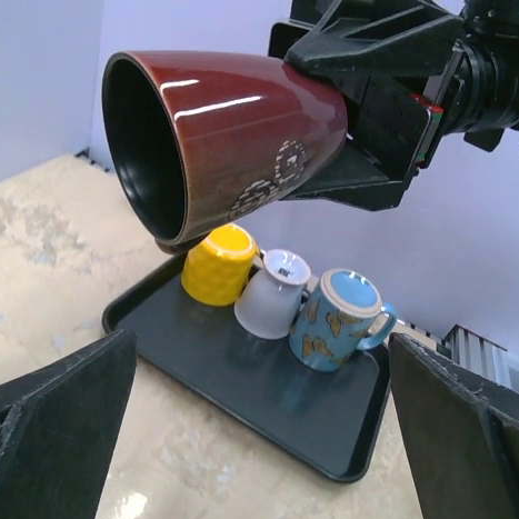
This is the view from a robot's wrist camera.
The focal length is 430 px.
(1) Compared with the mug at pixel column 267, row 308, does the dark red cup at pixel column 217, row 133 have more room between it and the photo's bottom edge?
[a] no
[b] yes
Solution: b
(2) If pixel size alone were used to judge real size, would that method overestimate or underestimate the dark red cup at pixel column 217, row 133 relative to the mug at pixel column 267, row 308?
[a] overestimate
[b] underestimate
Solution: a
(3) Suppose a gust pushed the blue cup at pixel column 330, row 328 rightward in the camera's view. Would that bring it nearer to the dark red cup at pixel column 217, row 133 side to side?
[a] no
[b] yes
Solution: a
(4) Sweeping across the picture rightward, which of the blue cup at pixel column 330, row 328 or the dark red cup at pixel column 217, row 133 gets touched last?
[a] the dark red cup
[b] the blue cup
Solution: b
